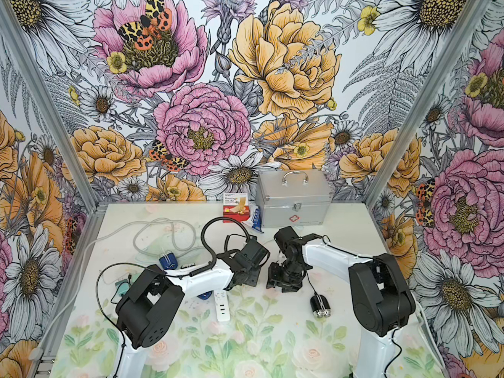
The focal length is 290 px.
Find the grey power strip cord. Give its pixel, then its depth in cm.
(119, 231), 114.3 cm
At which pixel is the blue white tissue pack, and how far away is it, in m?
(254, 221), 1.121 m
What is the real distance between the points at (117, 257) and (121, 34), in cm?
69.8
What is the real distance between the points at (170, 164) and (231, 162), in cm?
23.4
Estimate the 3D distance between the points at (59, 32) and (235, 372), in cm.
105.5
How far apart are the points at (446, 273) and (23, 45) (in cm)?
136.8
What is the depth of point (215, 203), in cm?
129.0
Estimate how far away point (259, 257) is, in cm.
76.9
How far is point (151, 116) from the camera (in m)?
0.97
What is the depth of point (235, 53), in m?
0.83
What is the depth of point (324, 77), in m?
0.89
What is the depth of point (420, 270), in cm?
97.0
